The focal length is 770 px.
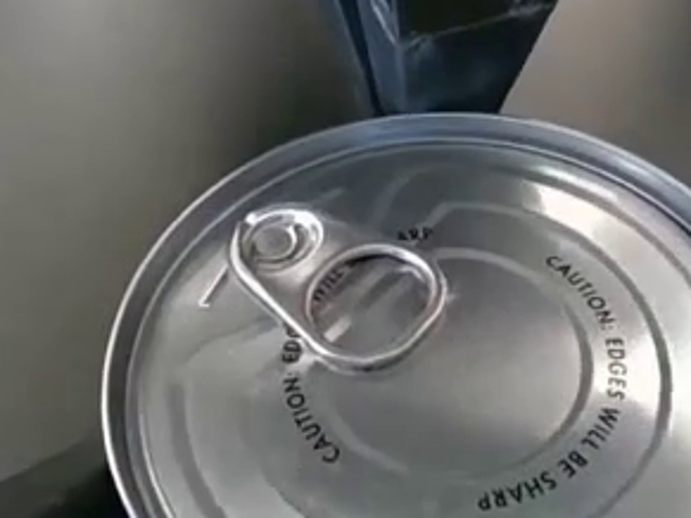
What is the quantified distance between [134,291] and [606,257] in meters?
0.059

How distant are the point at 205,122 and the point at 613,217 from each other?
11.5cm

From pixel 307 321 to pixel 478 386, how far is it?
0.021 m

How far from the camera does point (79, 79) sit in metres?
0.201

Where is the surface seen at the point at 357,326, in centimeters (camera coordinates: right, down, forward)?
(0.2, 0.8, 9.0)

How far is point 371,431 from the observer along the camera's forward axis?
0.274 feet

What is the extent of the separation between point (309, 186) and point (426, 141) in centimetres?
1.8

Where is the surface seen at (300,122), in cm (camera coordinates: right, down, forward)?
(-1.0, -3.1, 18.2)

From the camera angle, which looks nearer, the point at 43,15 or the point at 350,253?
the point at 350,253

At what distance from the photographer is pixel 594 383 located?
84 mm

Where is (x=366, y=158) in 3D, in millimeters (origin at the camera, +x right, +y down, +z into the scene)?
(3, -14, 108)

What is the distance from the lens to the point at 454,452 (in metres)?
0.081

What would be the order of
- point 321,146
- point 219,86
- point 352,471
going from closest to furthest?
point 352,471 < point 321,146 < point 219,86

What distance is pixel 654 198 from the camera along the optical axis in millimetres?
97

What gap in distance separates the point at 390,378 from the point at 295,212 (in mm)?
26

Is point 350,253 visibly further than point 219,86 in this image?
No

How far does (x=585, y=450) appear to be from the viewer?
0.080 m

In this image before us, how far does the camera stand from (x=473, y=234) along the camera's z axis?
0.098m

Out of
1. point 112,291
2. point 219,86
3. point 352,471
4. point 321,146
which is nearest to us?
point 352,471

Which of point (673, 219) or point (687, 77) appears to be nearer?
point (673, 219)

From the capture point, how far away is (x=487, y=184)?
10.3cm

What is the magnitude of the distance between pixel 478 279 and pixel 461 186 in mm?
16

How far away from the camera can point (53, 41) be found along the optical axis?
0.694 ft
